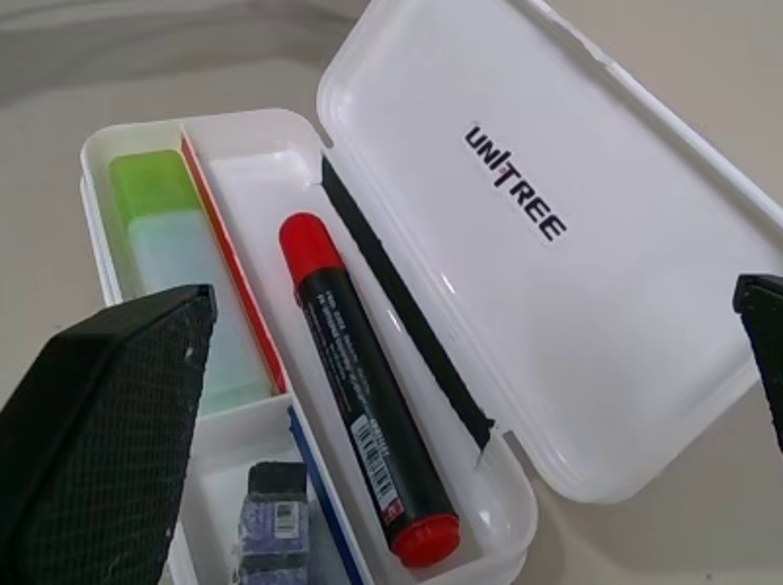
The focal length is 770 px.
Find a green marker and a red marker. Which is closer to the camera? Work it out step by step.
Green marker: at (164, 248), depth ≈ 25.2 cm
Red marker: at (360, 389), depth ≈ 21.8 cm
Compare the depths: 21.8 < 25.2
Closer to the camera: red marker
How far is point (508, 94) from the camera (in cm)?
24.5
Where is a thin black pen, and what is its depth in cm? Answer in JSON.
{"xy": [403, 311], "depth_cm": 24.6}
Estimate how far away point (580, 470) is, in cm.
20.0
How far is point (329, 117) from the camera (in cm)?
30.0
